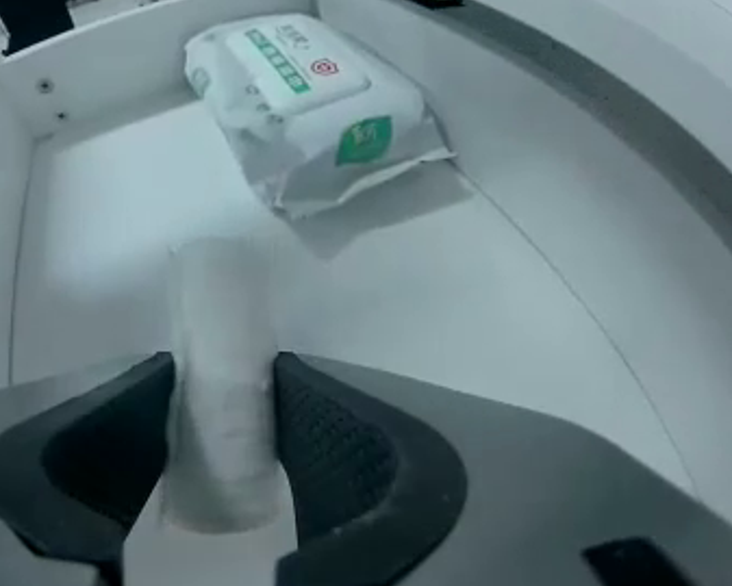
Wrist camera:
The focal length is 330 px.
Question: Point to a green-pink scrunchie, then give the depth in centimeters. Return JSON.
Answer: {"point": null, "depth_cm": null}

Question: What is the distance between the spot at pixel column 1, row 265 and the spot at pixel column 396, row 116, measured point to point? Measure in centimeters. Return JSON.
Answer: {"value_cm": 24.2}

